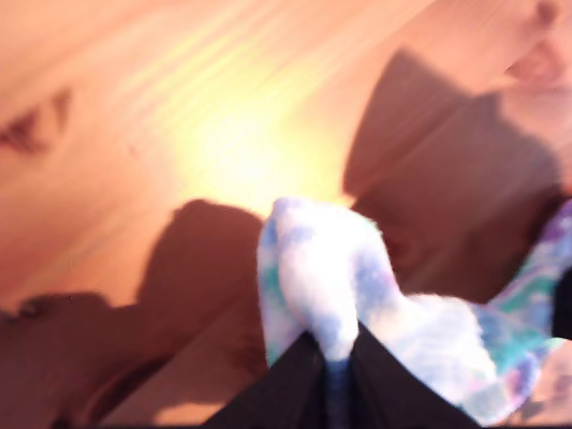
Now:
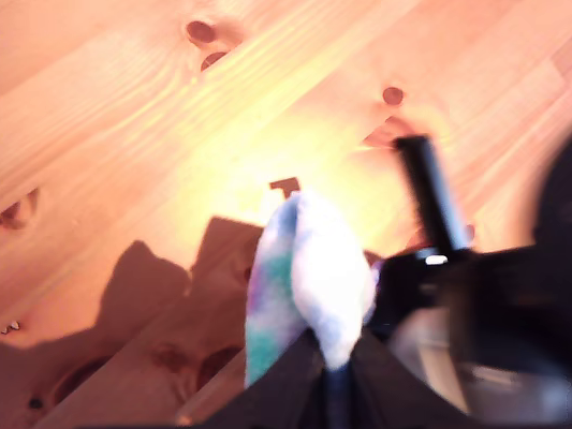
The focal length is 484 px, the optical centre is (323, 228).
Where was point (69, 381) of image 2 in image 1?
[112, 391]
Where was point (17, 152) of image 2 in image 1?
[37, 24]
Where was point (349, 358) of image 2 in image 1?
moved
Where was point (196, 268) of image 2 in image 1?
hidden
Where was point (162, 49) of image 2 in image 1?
out of view
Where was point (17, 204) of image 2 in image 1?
[35, 113]
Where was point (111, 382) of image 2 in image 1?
[172, 390]
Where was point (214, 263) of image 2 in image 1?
hidden
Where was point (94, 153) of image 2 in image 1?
[160, 42]
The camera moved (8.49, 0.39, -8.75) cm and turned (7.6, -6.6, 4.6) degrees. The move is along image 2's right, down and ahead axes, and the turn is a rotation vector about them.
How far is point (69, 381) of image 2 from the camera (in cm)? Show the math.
In image 1: (112, 391)
Lens distortion: small
With the camera's turn undone = (112, 391) rotated by (-7.6, 6.6, -4.6) degrees = (182, 472)
Parallax in x = 182 - 69 = 113 px
Pixels from centre = 182 - 323 = -141 px
Depth = (focal length × move right - pixels from centre × move ahead) / parallax = (484 × 8.49 - (-141) × (-8.75)) / 113 = (4109.16 - 1233.75) / 113 = 2875.41 / 113 = 25.4 cm
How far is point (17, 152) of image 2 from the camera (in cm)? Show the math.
In image 1: (37, 24)
Lens distortion: small
With the camera's turn undone = (37, 24) rotated by (-7.6, 6.6, -4.6) degrees = (106, 124)
Parallax in x = 106 - 17 = 89 px
Pixels from centre = 106 - 323 = -217 px
Depth = (focal length × move right - pixels from centre × move ahead) / parallax = (484 × 8.49 - (-217) × (-8.75)) / 89 = (4109.16 - 1898.75) / 89 = 2210.41 / 89 = 24.8 cm
